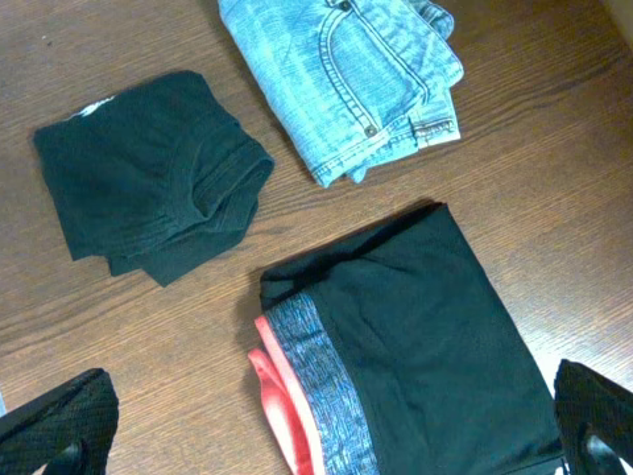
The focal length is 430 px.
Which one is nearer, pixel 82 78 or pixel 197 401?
pixel 197 401

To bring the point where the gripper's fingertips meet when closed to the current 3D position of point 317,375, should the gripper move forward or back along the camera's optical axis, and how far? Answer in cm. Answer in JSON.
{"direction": "forward", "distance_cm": 20.6}

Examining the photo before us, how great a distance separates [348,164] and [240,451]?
0.242 metres

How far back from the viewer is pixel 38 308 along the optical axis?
1.141 feet

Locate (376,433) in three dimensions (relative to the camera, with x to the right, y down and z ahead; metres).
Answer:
(0.043, 0.139, 0.302)

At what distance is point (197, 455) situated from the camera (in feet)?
1.092

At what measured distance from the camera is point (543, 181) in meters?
0.381

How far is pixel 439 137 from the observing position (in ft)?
1.157

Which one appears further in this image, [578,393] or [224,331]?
[224,331]

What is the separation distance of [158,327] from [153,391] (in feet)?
0.162

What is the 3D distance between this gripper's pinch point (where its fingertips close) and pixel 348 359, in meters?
0.225

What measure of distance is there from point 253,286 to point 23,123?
252 mm

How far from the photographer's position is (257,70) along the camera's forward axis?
356 millimetres

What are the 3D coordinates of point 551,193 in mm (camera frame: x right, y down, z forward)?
(210, -39, 380)

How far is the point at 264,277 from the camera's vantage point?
35.2 centimetres

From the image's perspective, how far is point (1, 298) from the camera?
0.348 metres

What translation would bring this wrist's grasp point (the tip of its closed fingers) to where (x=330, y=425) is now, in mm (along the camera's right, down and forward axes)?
(9, 94, 197)

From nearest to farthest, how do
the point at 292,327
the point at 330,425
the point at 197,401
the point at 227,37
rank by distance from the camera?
the point at 330,425 → the point at 292,327 → the point at 197,401 → the point at 227,37

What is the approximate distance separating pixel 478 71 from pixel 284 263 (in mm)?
253

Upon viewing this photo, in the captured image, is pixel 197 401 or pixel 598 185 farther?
pixel 598 185

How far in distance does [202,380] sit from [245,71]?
0.272 metres

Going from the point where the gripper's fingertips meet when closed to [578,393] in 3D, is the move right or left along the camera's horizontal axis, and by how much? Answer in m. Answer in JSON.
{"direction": "right", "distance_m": 0.050}

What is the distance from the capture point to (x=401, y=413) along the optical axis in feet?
1.019

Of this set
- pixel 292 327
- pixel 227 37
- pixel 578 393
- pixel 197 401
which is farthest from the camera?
pixel 227 37

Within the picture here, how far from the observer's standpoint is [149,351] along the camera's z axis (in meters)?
0.345

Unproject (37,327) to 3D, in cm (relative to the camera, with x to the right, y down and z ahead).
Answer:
(-22.6, 7.3, 34.5)

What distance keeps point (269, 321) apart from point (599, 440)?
0.258 meters
